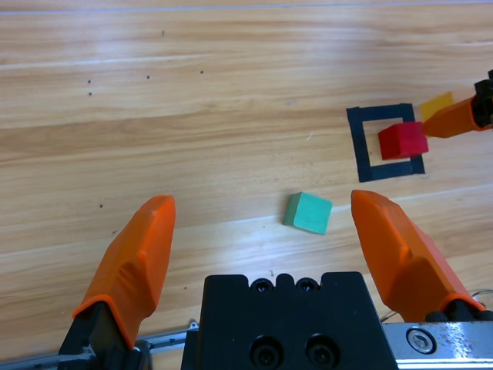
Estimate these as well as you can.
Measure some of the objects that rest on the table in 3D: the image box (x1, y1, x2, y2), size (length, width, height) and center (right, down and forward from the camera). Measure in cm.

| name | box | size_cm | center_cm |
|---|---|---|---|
| green cube | [283, 192, 333, 234] | [4.5, 4.0, 4.1] | [7.0, 3.4, 36.5] |

